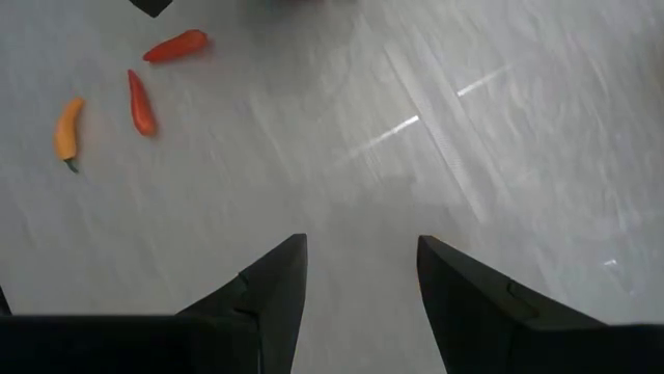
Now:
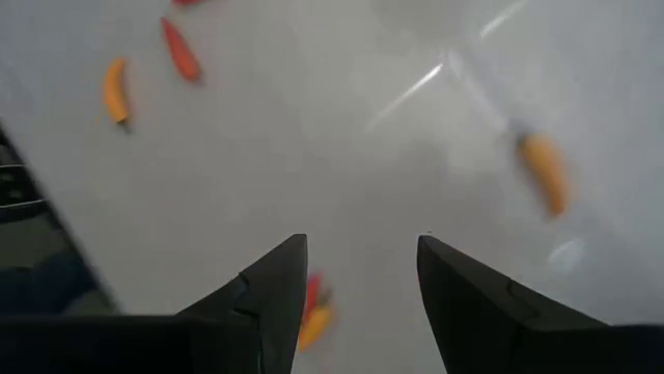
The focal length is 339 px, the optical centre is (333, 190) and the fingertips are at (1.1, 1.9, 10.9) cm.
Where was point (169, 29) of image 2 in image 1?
[134, 83]
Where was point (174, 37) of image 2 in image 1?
[138, 92]
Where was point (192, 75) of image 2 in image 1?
[148, 130]
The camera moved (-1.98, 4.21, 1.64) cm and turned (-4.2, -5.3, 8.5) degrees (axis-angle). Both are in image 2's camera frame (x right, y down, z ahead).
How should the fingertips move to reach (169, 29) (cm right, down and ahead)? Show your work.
In image 1: (134, 83)
Lens distortion: small
Without the rotation = (134, 83) rotated by (4.2, 5.3, -8.5) degrees = (155, 89)
Disparity in y = 89 - 29 = 60 px
Pixels from centre = 89 - 190 = -101 px
Depth = (focal length · move down - pixels from centre · move ahead) / disparity = (339 · 4.21 - (-101) · 1.64) / 60 = (1427.19 - (-165.64)) / 60 = 1592.83 / 60 = 26.5 cm
Right of the camera ≈ -13.0 cm
Down from the camera ≈ -12.7 cm
From the fingertips = (right, down, depth) - fingertips = (-13.0, -12.7, 26.5) - (1.1, 1.9, 10.9) = (-14.1, -14.6, 15.6) cm
Between the fingers? no
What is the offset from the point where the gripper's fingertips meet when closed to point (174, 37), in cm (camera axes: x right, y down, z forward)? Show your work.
In image 1: (138, 92)
Lens distortion: small
Without the rotation = (138, 92) rotated by (4.2, 5.3, -8.5) degrees = (161, 97)
Disparity in y = 97 - 37 = 60 px
Pixels from centre = 97 - 190 = -93 px
Depth = (focal length · move down - pixels from centre · move ahead) / disparity = (339 · 4.21 - (-93) · 1.64) / 60 = (1427.19 - (-152.52)) / 60 = 1579.71 / 60 = 26.3 cm
Right of the camera ≈ -12.5 cm
Down from the camera ≈ -11.9 cm
From the fingertips = (right, down, depth) - fingertips = (-12.5, -11.9, 26.3) - (1.1, 1.9, 10.9) = (-13.6, -13.8, 15.4) cm
Between the fingers? no
